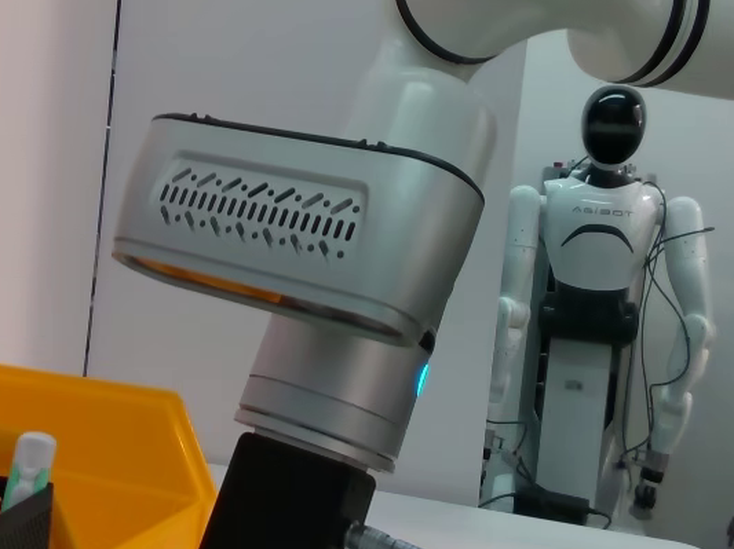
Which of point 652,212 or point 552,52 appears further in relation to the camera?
point 552,52

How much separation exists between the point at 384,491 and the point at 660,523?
203.3cm

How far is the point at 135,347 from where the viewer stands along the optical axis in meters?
0.816

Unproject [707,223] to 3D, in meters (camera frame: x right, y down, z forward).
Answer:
(0.991, -0.149, 2.498)

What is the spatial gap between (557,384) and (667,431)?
31.1 centimetres

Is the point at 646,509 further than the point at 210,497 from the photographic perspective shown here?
Yes

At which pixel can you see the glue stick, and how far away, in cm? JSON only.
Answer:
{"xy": [29, 469], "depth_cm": 33.5}

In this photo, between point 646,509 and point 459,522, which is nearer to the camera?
point 459,522

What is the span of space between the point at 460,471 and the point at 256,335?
8.97 inches

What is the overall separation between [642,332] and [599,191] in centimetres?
43.7

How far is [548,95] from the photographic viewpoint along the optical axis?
2.549 metres

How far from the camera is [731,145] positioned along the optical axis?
2.468 metres

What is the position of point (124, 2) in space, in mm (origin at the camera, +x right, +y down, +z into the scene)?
(-234, -264, 810)

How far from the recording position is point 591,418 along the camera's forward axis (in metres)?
2.331

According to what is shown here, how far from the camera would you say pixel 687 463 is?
252.4 centimetres

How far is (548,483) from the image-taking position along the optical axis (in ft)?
7.725

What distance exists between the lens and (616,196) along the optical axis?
7.240ft

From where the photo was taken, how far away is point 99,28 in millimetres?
789
